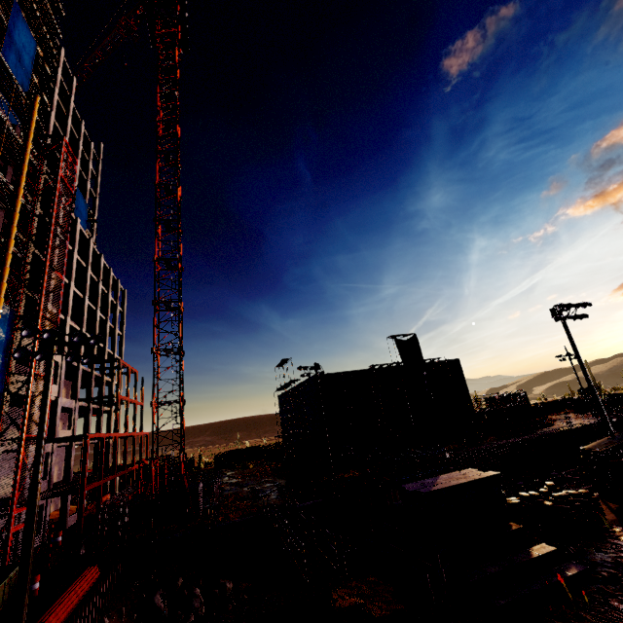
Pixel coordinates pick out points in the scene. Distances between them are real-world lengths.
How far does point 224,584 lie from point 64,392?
3270cm

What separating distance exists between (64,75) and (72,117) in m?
5.39

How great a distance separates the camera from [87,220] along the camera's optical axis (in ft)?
157

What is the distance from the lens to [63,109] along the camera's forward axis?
142 ft

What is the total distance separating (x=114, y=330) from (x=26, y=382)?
1171 inches

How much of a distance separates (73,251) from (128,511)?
1063 inches

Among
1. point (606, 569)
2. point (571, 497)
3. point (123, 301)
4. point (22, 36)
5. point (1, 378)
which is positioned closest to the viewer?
point (606, 569)

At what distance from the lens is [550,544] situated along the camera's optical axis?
43.5 feet

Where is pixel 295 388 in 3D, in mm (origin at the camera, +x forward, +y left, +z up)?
(49188, 2536, -12220)

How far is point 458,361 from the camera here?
48.8 meters

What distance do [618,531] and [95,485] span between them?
34883 mm

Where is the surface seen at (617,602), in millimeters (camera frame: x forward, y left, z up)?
(9406, -9245, -8774)

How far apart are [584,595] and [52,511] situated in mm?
47444

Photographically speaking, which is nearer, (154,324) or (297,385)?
(154,324)

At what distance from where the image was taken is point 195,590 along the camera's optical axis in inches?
744

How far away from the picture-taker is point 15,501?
17.9 meters

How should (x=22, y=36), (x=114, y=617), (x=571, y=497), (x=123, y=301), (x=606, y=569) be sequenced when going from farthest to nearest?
(x=123, y=301)
(x=22, y=36)
(x=114, y=617)
(x=571, y=497)
(x=606, y=569)

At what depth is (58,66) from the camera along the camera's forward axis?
138 feet

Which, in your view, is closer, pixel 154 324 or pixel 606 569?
pixel 606 569

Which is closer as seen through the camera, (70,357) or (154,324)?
(70,357)

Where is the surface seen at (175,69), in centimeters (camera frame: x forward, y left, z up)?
(4334, 1890, 3366)

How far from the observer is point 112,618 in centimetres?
1673

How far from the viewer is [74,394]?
1300 inches
